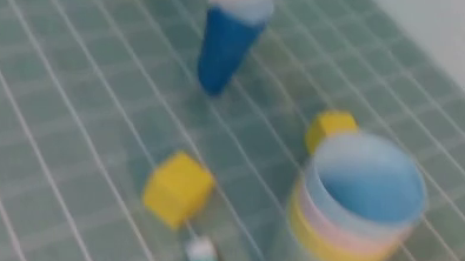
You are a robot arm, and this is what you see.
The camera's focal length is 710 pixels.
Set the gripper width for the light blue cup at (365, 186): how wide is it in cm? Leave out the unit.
7.5
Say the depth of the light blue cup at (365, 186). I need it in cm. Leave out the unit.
49.4
